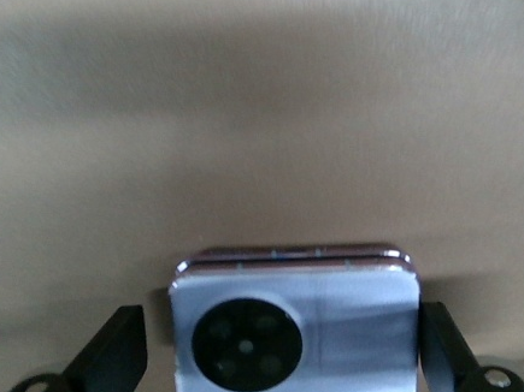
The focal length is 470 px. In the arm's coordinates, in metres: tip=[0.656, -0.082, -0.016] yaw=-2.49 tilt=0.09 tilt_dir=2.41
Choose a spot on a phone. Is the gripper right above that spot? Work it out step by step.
Phone: pixel (296, 327)
Going straight down, the gripper lands at: (283, 311)
Error right in the image ≈ 0.005 m
Error up in the image ≈ 0.009 m (measured in the arm's xy plane; from this camera angle, the point appears below the landing spot)
Image right, in the arm's axes = (cos(yaw), sin(yaw)) = (cos(-2.49), sin(-2.49)) = (-0.795, -0.606)
Image up, in the arm's axes = (-sin(yaw), cos(yaw)) = (0.606, -0.795)
Move = error right * image right + error up * image up = 0.005 * (-0.795, -0.606) + 0.009 * (0.606, -0.795) = (0.001, -0.010) m
Goal = tip + move = (0.656, -0.082) + (0.001, -0.010) = (0.657, -0.092) m
Length of the move = sqrt(0.001^2 + (-0.010)^2) = 0.010 m
Lined up (within 0.02 m)? 0.010 < 0.02, so yes
